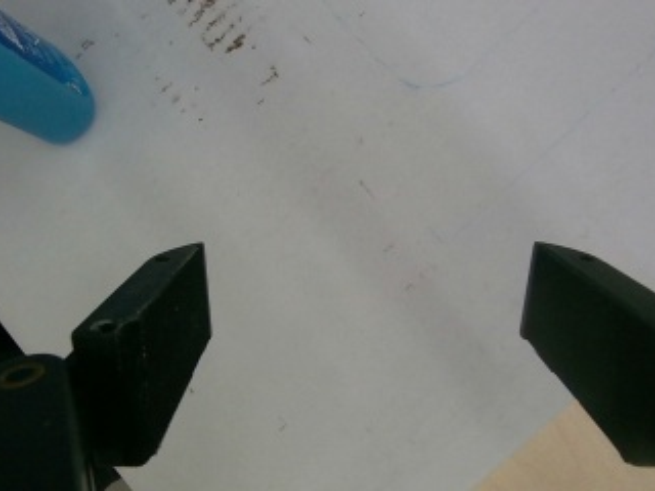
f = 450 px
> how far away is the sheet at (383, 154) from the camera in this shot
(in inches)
11.2 in
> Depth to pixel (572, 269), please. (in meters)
0.086 m
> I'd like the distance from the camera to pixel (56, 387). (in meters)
0.061 m
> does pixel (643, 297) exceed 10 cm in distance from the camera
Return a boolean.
false
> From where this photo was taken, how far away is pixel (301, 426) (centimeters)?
27.6 cm
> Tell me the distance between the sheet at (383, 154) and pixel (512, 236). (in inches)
3.8 in
